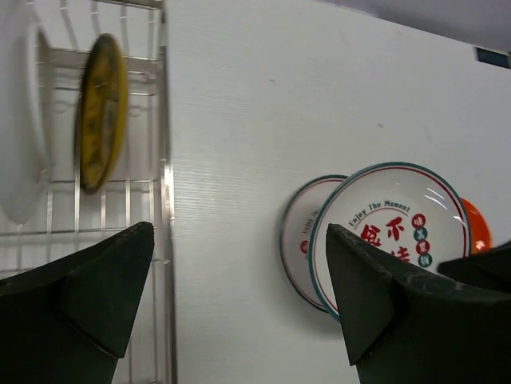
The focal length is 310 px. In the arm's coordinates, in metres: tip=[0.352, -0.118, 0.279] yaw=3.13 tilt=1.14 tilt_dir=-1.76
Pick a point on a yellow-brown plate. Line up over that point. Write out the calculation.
Yellow-brown plate: pixel (100, 112)
Where the gripper would land: (171, 252)
Offset right in the picture: about -0.091 m
Offset up in the picture: about 0.145 m
Picture right, in the arm's axes = (cos(yaw), sin(yaw)) = (cos(3.13), sin(3.13)) = (-1.000, 0.012)
Picture up, in the arm's axes = (-sin(yaw), cos(yaw)) = (-0.012, -1.000)
Move = offset right * picture right + offset up * picture up = -0.091 * (-1.000, 0.012) + 0.145 * (-0.012, -1.000) = (0.089, -0.146) m
New position = tip + move = (0.352, -0.118) + (0.089, -0.146) = (0.441, -0.264) m
Length of the move = sqrt(0.089^2 + (-0.146)^2) = 0.171 m
Already lined up (within 0.02 m)? 0.171 >= 0.02, so no
